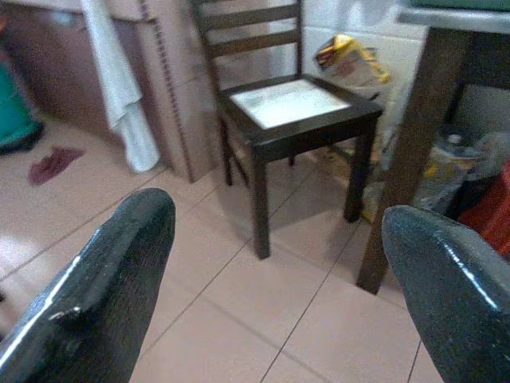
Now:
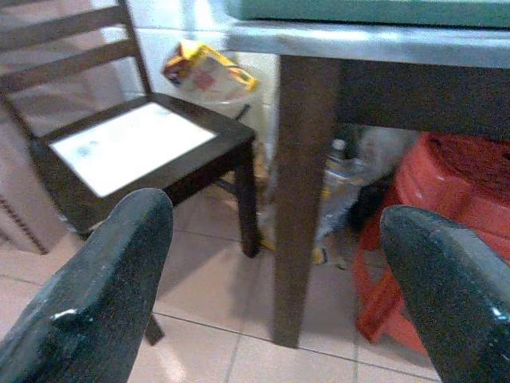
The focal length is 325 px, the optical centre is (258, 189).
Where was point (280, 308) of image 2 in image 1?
[373, 246]
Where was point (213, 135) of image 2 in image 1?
[348, 105]
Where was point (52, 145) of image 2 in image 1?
[230, 96]
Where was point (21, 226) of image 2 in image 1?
[185, 156]
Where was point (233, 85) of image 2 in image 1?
[369, 76]
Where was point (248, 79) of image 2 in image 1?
[382, 73]
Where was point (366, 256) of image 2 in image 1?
hidden
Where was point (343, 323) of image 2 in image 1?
hidden
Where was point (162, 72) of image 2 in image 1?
[315, 58]
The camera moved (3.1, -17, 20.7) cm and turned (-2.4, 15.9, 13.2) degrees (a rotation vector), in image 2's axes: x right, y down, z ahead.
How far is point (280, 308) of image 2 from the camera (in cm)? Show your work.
Same point in image 1: (373, 246)
Lens distortion: small
Corrected for the turn = (373, 246) rotated by (2.4, -15.9, -13.2) degrees = (286, 213)
Shift in y = 213 − 308 = -95 px
Pixels from centre = 213 − 189 = 24 px
Depth = (focal length × move down − pixels from centre × move ahead) ÷ shift = (325 × (-17) − 24 × 20.7) ÷ (-95) = (-5525 − 496.8) ÷ (-95) = -6021.8 ÷ (-95) = 63.4 cm
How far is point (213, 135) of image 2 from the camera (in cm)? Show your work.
Same point in image 1: (348, 105)
Lens distortion: small
Corrected for the turn = (348, 105) rotated by (2.4, -15.9, -13.2) degrees = (234, 85)
Shift in y = 85 − 135 = -50 px
Pixels from centre = 85 − 189 = -104 px
Depth = (focal length × move down − pixels from centre × move ahead) ÷ shift = (325 × (-17) − (-104) × 20.7) ÷ (-50) = (-5525 − (-2152.8)) ÷ (-50) = -3372.2 ÷ (-50) = 67.4 cm
